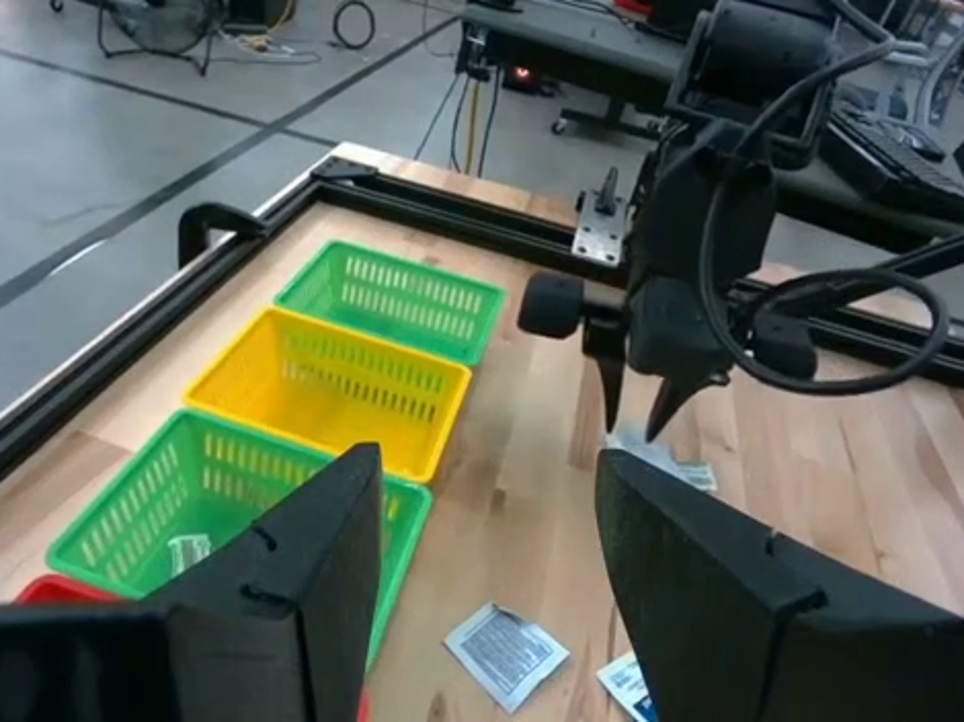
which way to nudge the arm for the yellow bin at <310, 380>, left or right Horizontally, the yellow bin at <310, 380> is offset from the gripper to the left.
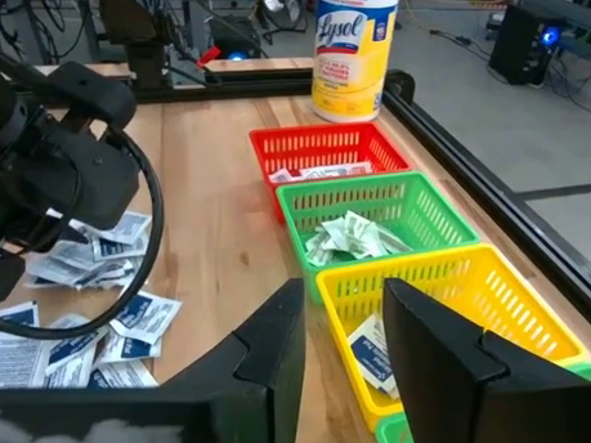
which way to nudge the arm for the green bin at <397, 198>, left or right Horizontally, the green bin at <397, 198> is offset from the gripper to the right.
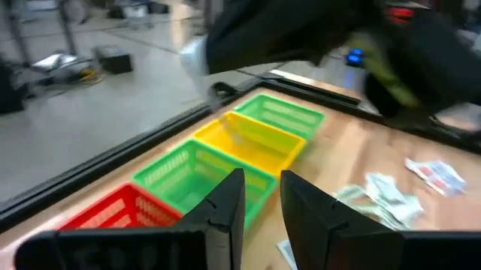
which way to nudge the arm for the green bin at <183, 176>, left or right Horizontally, the green bin at <183, 176> is offset from the gripper to the left.
